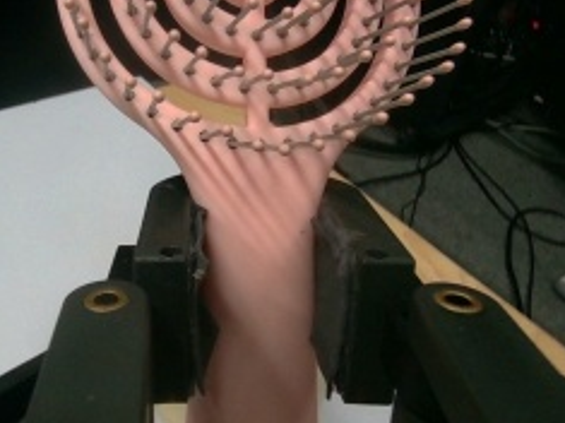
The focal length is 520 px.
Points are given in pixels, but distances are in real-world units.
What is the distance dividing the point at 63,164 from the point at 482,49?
4.982 ft

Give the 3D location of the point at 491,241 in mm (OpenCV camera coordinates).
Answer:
(546, 78, 1496)

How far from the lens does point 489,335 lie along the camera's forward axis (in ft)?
0.223

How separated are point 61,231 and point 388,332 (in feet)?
1.164

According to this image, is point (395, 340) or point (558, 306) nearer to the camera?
point (395, 340)

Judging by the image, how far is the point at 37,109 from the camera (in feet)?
1.617

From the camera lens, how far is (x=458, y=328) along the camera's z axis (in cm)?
6.9

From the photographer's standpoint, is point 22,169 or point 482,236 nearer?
point 22,169

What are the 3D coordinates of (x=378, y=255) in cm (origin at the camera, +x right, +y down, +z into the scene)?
(1.4, 0.6, 7.9)

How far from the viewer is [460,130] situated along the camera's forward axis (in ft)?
5.891

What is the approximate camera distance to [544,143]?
1.896 m

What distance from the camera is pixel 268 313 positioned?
0.092 meters

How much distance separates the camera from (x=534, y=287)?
139.7cm

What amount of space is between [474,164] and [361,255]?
1.768 metres

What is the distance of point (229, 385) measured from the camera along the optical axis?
9.4 cm

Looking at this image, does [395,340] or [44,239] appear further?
[44,239]

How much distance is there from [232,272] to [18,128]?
1.501 ft
